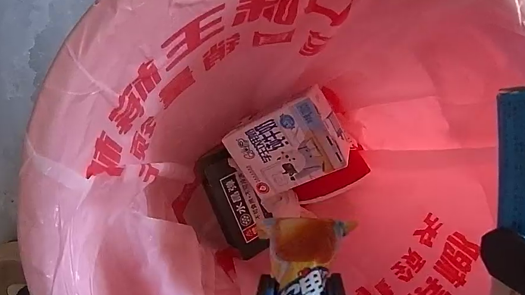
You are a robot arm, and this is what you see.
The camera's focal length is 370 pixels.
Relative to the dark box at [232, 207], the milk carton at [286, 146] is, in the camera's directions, 5 centimeters to the right, 5 centimeters up and 5 centimeters back.
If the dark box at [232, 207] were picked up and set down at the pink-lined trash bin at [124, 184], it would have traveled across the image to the left.
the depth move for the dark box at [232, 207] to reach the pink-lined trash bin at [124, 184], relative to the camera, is closer
